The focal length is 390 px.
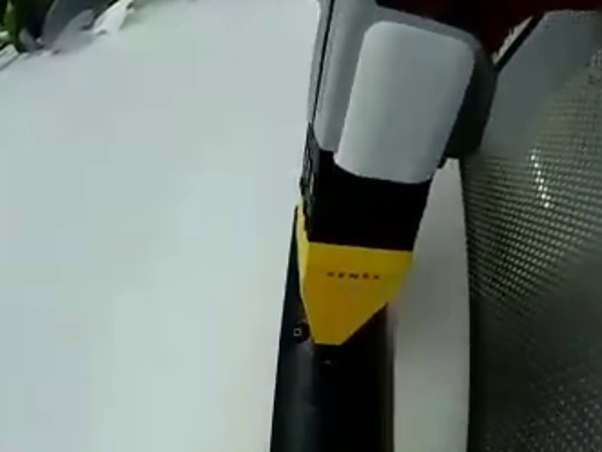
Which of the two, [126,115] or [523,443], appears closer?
[523,443]

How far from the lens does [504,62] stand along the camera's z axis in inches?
8.02

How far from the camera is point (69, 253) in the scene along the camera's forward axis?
18.4cm

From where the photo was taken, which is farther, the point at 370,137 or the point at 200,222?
the point at 200,222

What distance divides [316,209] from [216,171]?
0.146 m

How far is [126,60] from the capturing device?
0.345 metres

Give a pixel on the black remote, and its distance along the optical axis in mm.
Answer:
(323,425), 104 mm

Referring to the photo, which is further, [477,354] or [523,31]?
[523,31]

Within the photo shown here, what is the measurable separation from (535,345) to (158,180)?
0.687 ft

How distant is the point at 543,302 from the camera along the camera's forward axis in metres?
0.130

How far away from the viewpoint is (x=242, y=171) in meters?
0.211

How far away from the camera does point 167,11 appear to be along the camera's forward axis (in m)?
0.446

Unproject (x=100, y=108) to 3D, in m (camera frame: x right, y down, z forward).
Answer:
(-0.170, -0.103, 0.283)

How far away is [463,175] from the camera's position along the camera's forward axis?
20.9 cm

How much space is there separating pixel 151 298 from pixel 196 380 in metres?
0.046

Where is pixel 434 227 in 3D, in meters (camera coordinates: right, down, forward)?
(0.064, 0.000, 0.177)

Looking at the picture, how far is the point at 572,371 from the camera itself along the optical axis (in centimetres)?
10.4

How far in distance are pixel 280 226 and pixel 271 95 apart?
0.123m
